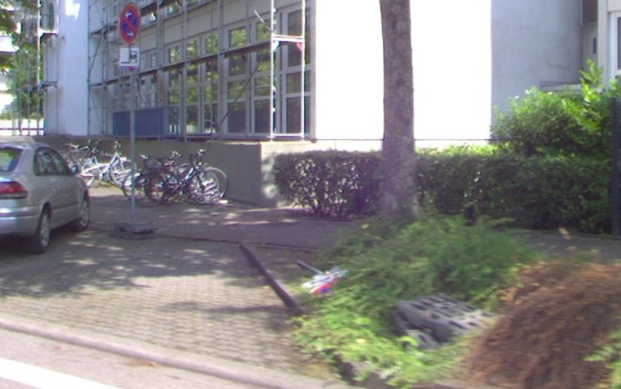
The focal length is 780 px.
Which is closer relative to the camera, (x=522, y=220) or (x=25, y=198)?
(x=25, y=198)

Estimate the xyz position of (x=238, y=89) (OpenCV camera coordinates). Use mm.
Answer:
(-1661, -2355, 18174)

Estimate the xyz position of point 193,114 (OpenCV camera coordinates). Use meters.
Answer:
(-3.74, -2.47, 25.29)

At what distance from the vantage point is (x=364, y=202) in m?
13.3

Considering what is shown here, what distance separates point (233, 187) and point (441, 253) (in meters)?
12.3

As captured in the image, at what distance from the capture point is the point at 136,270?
9.17m

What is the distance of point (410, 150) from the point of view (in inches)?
317

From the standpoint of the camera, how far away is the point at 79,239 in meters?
12.0

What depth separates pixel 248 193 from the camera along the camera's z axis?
55.7ft

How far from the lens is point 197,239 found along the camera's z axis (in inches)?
469

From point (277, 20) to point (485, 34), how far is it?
5052 millimetres

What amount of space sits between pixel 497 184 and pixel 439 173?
96 cm

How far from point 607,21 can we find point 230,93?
32.8 feet

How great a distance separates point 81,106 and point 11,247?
876 inches

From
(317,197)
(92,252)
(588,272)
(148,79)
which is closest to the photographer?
(588,272)

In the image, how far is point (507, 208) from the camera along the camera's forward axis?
38.4 ft

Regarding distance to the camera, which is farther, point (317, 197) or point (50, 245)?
point (317, 197)

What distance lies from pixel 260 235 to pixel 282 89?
7016 mm

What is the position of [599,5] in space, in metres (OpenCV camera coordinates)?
(8.42, -5.27, 21.85)

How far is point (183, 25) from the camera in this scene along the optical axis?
2419cm

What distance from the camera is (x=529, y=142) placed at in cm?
1244

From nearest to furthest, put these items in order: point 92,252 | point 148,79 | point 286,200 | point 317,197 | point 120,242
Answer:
point 92,252
point 120,242
point 317,197
point 286,200
point 148,79

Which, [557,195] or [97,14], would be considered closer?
[557,195]
